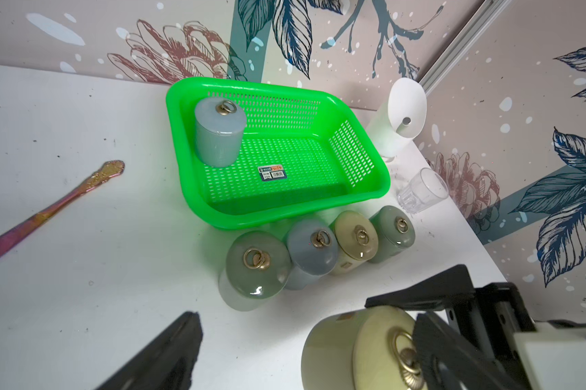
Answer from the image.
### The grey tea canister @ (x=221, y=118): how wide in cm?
7.5 centimeters

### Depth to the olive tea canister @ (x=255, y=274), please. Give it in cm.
26.2 centimeters

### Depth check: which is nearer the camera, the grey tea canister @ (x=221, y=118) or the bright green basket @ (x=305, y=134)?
The grey tea canister

